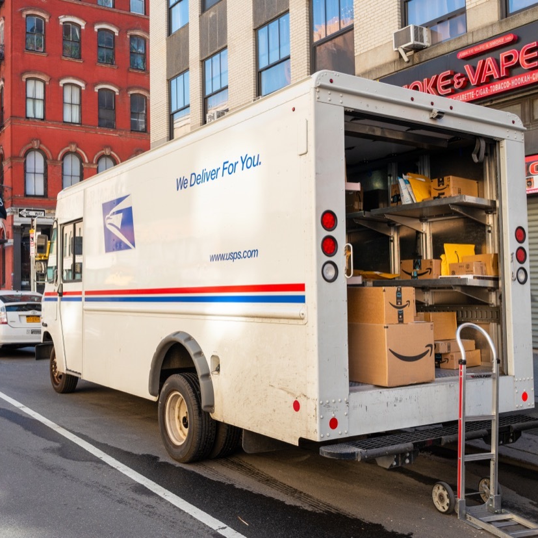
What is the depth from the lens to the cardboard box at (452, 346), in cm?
582.4
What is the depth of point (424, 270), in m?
6.352
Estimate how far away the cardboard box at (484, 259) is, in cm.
567.2
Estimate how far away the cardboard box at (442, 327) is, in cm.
591.8
